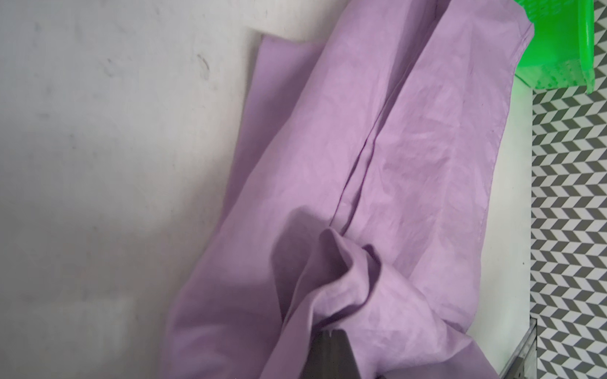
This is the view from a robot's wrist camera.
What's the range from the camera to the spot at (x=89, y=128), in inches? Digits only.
3.0

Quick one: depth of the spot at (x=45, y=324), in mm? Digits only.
71

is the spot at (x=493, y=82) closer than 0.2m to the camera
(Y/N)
N

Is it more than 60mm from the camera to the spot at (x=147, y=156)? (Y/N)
Y

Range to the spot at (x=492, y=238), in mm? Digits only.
379

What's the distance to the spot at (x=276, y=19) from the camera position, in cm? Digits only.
11.8

